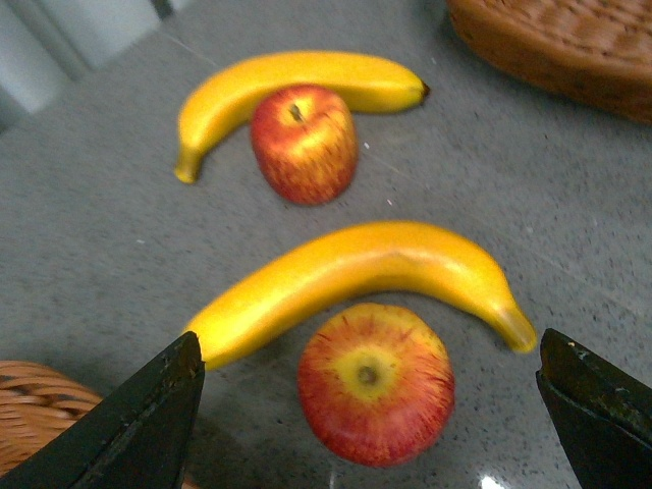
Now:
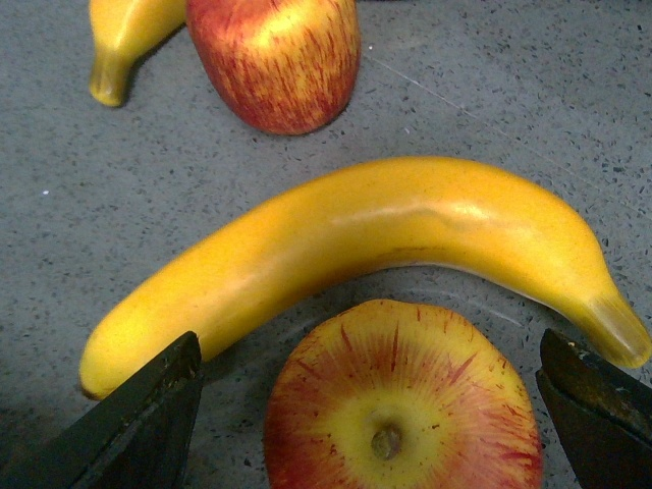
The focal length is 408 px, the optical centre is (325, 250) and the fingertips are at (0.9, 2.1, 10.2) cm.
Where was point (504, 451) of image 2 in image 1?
[428, 376]
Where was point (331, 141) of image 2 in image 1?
[338, 209]
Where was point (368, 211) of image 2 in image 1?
[360, 253]
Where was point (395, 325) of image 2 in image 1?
[372, 312]
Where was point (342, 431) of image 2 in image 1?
[342, 368]
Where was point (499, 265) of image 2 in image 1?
[443, 288]
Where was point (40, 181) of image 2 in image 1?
[136, 233]
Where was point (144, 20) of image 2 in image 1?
[213, 129]
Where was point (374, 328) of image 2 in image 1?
[360, 314]
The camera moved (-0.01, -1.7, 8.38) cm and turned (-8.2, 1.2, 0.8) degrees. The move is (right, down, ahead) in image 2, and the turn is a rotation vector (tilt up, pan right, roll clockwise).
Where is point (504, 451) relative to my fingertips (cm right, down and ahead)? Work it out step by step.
Match in image 1: (428, 376)
Lens distortion: small
With the camera's turn undone = (428, 376) rotated by (8.2, -1.2, -0.8) degrees = (417, 313)
Shift in y = 313 - 451 = -138 px
Pixels from centre = 313 - 250 = 63 px
Depth = (focal length * move down - pixels from centre * move ahead) / shift = (408 * (-1.7) - 63 * 8.38) / (-138) = (-693.6 - 527.94) / (-138) = -1221.54 / (-138) = 8.9 cm
Right of the camera = (x - centre x) * depth / focal length = (504 - 325) * 8.9 / 408 = 3.9 cm
Down from the camera = (y - centre y) * depth / focal length = (451 - 250) * 8.9 / 408 = 4.4 cm
From the fingertips = (right, down, depth) - fingertips = (3.9, 4.4, 8.9) - (0.9, 2.1, 10.2) = (3.0, 2.3, -1.3) cm
Between the fingers? maybe
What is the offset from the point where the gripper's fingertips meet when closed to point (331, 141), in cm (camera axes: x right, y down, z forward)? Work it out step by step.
Match in image 1: (338, 209)
Lens distortion: small
With the camera's turn undone = (338, 209) rotated by (8.2, -1.2, -0.8) degrees = (329, 149)
Shift in y = 149 - 141 = 8 px, too small to triangulate
Estimated depth ≈ 19.0 cm
Right of the camera = (x - centre x) * depth / focal length = (331 - 325) * 19.0 / 408 = 0.3 cm
Down from the camera = (y - centre y) * depth / focal length = (141 - 250) * 19.0 / 408 = -5.1 cm
From the fingertips = (right, down, depth) - fingertips = (0.3, -5.1, 19.0) - (0.9, 2.1, 10.2) = (-0.6, -7.2, 8.8) cm
Between the fingers? no
